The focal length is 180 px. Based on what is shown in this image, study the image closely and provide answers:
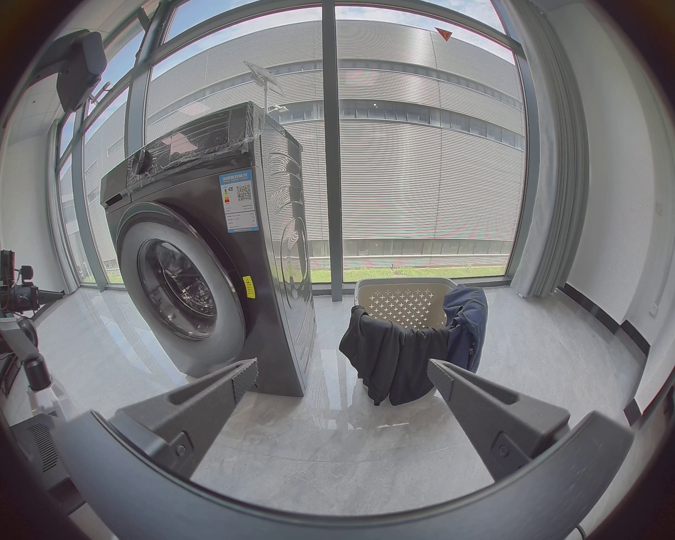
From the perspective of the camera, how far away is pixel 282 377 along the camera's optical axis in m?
0.514

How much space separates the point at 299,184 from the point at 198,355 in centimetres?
64.9

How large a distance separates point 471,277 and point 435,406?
1.143 m

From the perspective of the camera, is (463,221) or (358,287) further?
(463,221)

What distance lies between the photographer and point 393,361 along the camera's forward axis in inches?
17.28

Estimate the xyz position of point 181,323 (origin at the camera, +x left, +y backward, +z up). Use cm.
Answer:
(49.3, -45.7, -16.9)

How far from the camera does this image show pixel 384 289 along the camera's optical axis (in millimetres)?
676

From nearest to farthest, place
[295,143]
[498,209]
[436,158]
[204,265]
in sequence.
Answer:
1. [204,265]
2. [295,143]
3. [436,158]
4. [498,209]

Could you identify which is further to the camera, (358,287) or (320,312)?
(320,312)

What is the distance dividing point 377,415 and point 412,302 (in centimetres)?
43.9

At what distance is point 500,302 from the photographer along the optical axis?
3.330 feet

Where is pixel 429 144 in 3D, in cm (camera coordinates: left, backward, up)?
(-54.7, -89.5, 75.3)

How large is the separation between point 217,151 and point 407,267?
1.236 m

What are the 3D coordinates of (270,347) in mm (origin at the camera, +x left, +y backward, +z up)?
(181, -450, -208)

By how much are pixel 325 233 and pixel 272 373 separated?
0.812 meters

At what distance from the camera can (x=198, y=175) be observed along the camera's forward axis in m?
0.269

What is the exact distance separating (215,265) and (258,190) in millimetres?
156

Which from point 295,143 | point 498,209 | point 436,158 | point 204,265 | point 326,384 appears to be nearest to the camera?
point 204,265

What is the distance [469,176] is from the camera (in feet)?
3.163

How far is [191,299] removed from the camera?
0.499m

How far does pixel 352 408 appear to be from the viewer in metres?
0.541

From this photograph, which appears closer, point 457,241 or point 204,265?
point 204,265

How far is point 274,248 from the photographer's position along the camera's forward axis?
0.375 meters
